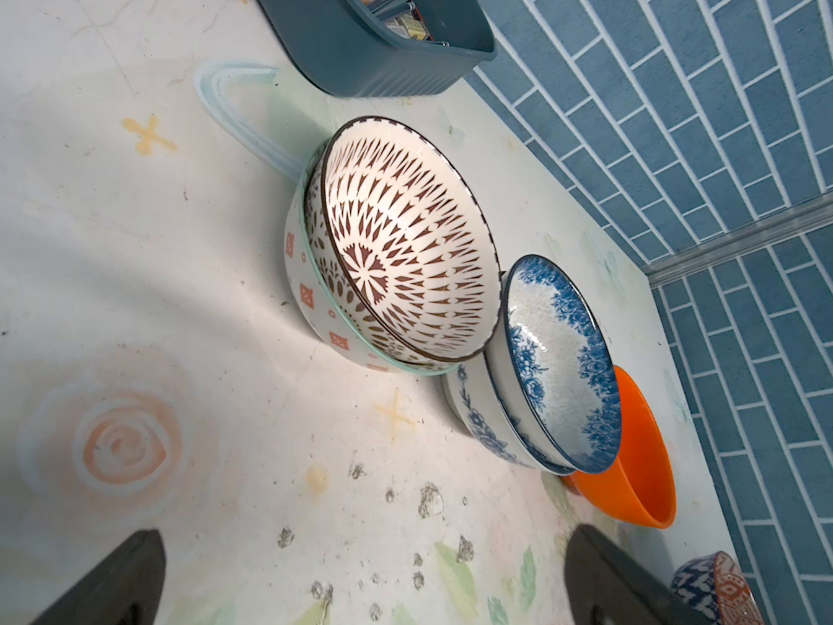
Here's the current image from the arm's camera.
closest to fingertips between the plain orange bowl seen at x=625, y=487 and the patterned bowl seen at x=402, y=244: patterned bowl
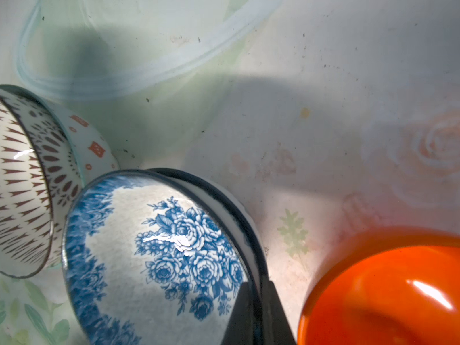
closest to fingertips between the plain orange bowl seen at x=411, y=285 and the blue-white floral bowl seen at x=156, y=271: blue-white floral bowl
